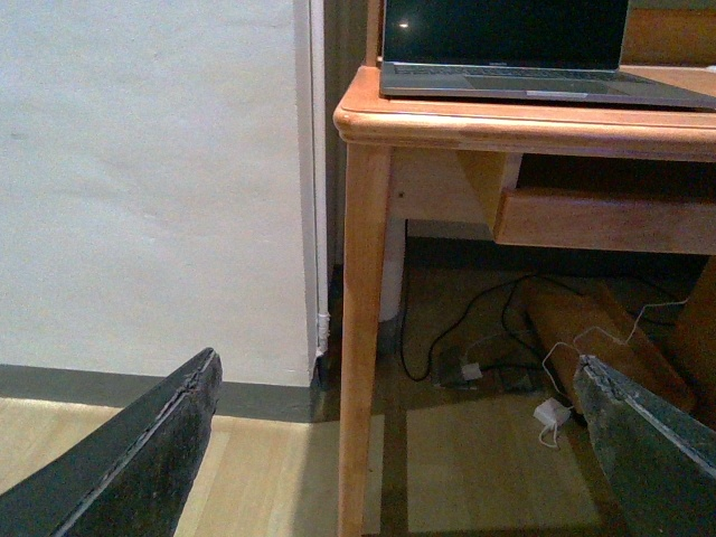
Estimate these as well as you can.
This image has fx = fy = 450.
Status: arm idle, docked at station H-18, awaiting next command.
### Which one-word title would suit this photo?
Workspace

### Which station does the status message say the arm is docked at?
The arm is docked at station H-18.

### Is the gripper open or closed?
It is open.

### From this vantage point, how far off is the white adapter located at (550,415)? (Unit: cm)
~102.1 centimetres

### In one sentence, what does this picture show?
A laptop sits on a wooden desk beside a white wall, with cables and adapters lying on the floor underneath and two dark gripper fingers in the foreground.

### From this vantage point, how far off is the white wall located at (147,180)? (Unit: cm)
~70.3 centimetres

